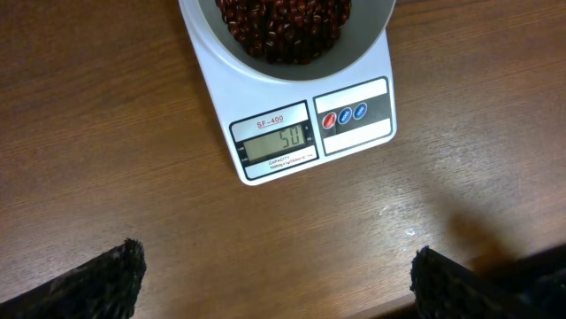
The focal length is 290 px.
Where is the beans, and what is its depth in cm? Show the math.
Pixel: (283, 21)
Opposite edges: (230, 32), (340, 32)
Span in pixels = 340 - 230 = 110 px
Actual span ≈ 7.8 cm
Distance = focal length · actual span / span in pixels = 290 · 7.8 / 110 = 20.6 cm
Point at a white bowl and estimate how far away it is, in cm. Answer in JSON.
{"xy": [362, 46], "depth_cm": 17.9}
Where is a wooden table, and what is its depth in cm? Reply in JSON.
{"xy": [106, 133], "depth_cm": 24.2}
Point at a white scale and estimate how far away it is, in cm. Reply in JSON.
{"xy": [233, 101], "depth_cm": 23.0}
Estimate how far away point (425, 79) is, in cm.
27.7
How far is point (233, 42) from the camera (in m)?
0.20
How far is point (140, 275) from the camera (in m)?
0.09
